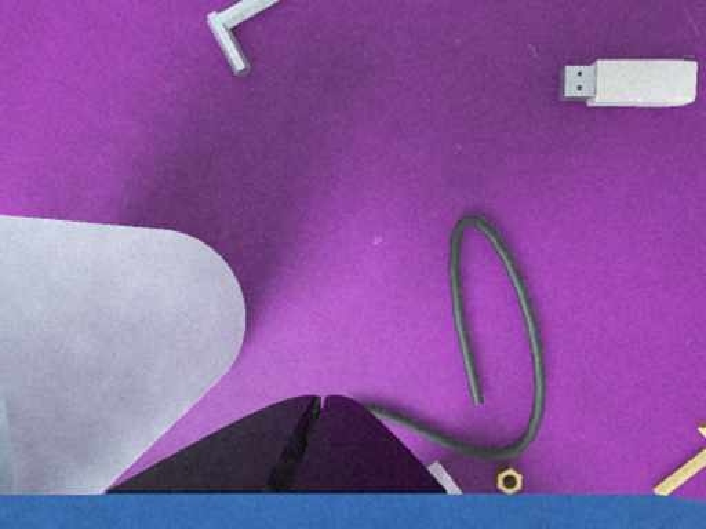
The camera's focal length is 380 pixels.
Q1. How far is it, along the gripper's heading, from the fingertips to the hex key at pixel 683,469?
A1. 48 mm

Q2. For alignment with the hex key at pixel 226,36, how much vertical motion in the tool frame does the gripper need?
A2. 133 mm up

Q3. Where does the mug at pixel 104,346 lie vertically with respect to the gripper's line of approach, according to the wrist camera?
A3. 30 mm up

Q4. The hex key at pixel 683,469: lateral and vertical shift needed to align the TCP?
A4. 149 mm right, 45 mm down

